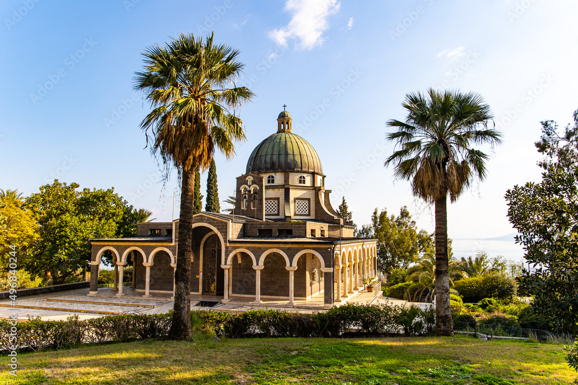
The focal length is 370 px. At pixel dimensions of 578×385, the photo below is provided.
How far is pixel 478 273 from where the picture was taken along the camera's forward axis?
2811cm

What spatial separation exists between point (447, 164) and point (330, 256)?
9432 mm

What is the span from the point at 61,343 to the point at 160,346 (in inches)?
133

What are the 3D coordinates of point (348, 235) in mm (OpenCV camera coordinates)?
(5688, 4106, 35250)

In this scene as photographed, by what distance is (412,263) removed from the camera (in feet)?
143

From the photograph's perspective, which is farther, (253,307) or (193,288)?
(193,288)

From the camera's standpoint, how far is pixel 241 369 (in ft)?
26.5

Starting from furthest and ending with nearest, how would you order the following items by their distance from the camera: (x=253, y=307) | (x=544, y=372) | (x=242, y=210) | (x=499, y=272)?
1. (x=242, y=210)
2. (x=499, y=272)
3. (x=253, y=307)
4. (x=544, y=372)

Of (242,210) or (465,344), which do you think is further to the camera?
(242,210)

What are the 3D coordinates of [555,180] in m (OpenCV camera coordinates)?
(4.76, -0.22, 6.57)

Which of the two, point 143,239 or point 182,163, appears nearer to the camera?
point 182,163

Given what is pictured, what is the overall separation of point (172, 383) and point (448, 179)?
11367mm

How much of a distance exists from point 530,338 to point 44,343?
53.7ft

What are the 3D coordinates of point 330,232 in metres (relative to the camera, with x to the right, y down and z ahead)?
(3.52, 3.40, 30.83)

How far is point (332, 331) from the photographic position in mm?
13102

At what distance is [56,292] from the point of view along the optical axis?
27.6m

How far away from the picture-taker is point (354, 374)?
25.5 ft

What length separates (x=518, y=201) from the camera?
22.7 ft

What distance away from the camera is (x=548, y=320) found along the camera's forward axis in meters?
6.22

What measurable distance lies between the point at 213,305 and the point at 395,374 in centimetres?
1627

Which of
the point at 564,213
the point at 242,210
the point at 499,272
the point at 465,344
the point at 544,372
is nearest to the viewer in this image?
the point at 564,213

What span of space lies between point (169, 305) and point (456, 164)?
1767 centimetres

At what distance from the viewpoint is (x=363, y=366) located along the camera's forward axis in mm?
8445
